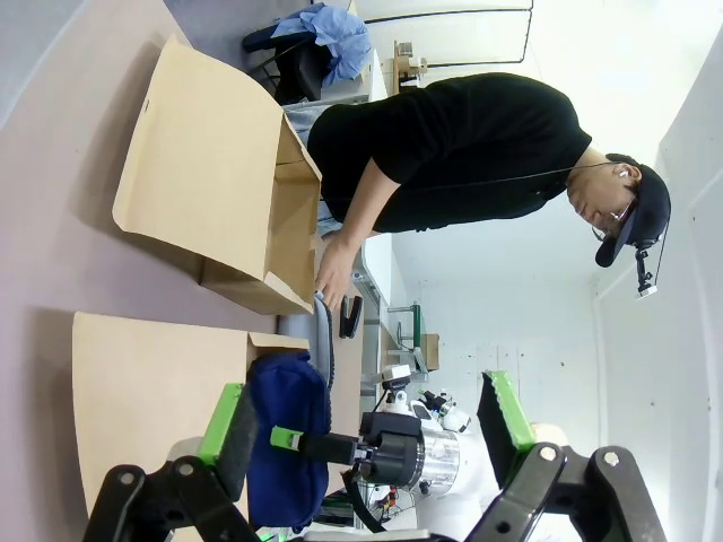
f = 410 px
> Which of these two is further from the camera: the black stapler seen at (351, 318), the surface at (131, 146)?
The black stapler seen at (351, 318)
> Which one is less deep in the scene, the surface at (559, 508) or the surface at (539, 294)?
The surface at (559, 508)
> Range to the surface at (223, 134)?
0.41 m
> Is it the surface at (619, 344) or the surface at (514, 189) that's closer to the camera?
The surface at (514, 189)
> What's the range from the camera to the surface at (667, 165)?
2.36 m
